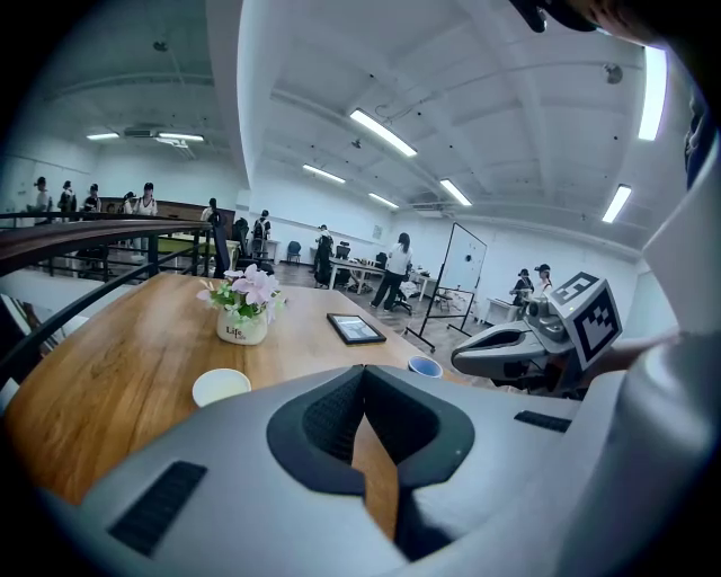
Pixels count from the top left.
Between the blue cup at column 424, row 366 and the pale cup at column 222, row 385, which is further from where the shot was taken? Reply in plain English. Farther: the blue cup
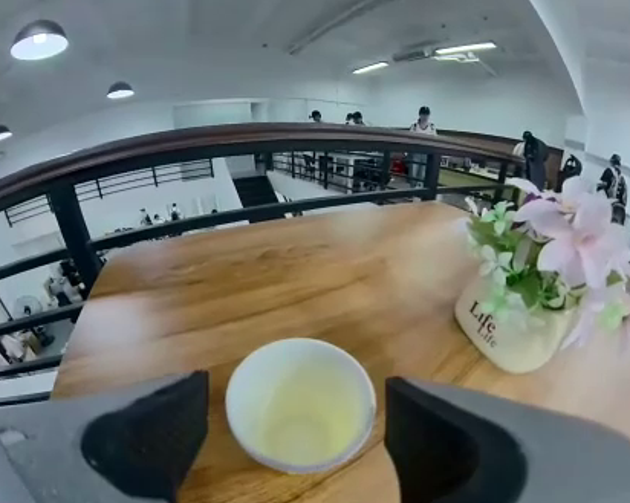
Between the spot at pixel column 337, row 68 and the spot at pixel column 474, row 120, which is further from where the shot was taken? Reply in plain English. Farther: the spot at pixel column 337, row 68
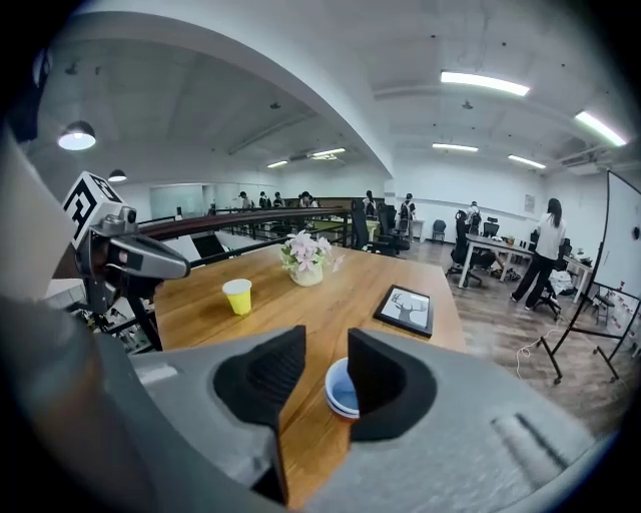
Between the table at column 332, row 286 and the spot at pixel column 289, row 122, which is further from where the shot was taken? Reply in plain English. Farther: the spot at pixel column 289, row 122
